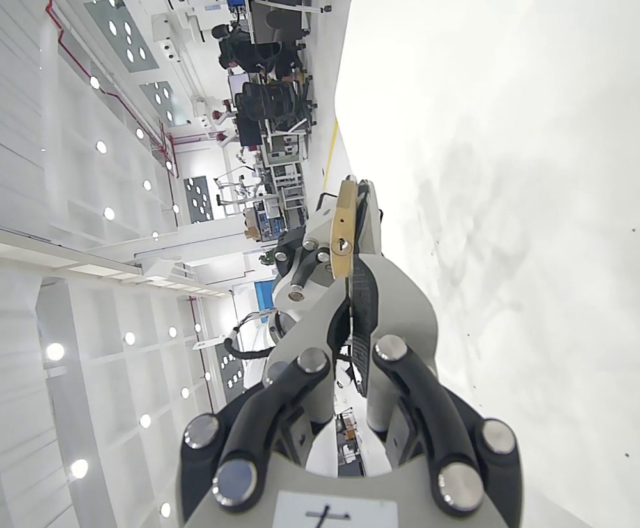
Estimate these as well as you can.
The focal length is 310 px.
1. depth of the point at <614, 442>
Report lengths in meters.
0.165 meters
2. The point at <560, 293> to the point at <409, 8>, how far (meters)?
0.275 meters
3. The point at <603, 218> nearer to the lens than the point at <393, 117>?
yes
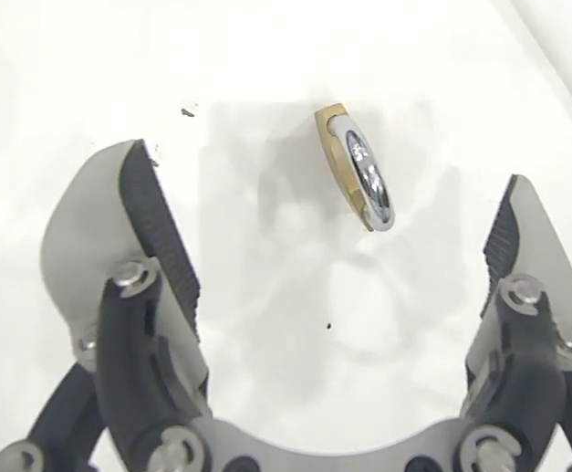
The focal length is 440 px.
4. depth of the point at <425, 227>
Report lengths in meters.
0.181 meters
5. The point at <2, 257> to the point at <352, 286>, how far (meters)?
0.141 meters
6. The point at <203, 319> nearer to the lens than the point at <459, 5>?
no
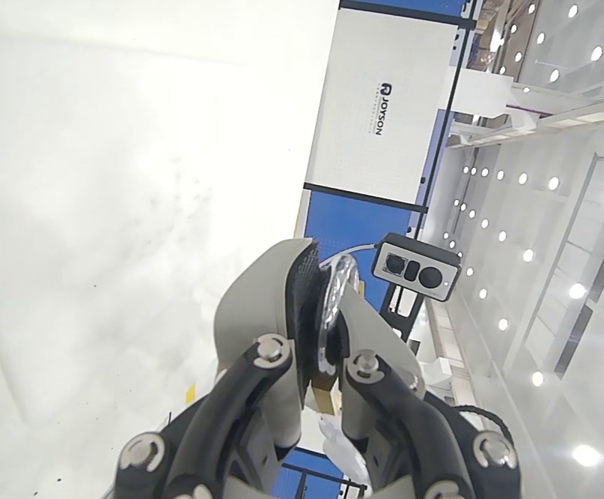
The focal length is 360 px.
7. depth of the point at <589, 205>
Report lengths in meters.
8.382 meters
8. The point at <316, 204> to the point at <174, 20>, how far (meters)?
2.968 meters
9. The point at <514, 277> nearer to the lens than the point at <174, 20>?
no
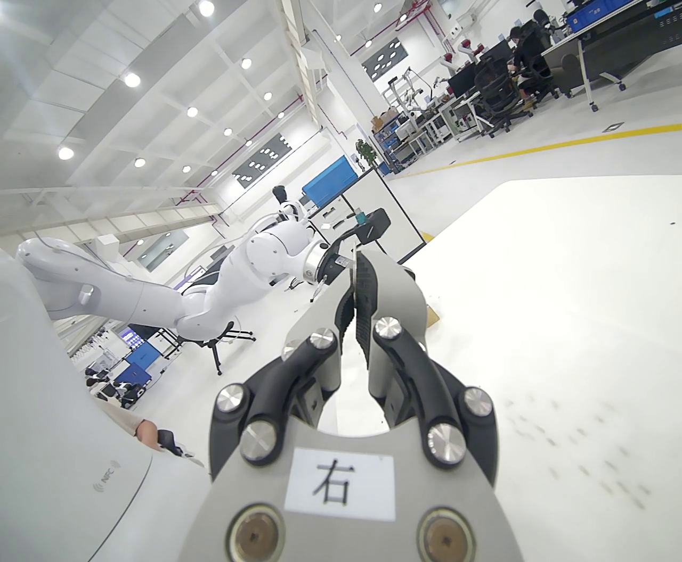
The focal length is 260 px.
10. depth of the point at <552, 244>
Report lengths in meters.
0.371 meters
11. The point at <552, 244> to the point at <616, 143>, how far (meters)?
2.189 meters
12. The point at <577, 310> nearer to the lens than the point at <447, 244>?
yes
